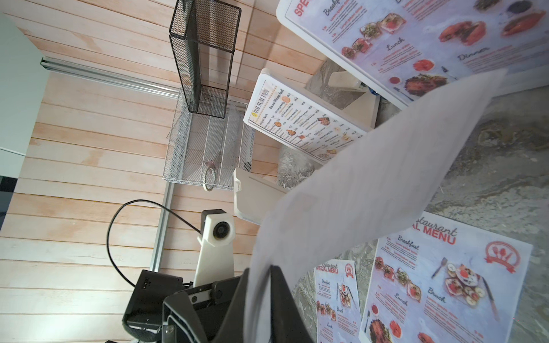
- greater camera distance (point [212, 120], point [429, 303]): Point [212, 120].
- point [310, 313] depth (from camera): 0.45 meters.
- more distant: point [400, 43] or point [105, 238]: Point [105, 238].
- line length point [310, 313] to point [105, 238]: 0.73 meters.
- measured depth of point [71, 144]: 0.72 meters.
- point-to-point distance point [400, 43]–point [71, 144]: 1.01 meters.
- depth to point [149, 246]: 0.72 meters.
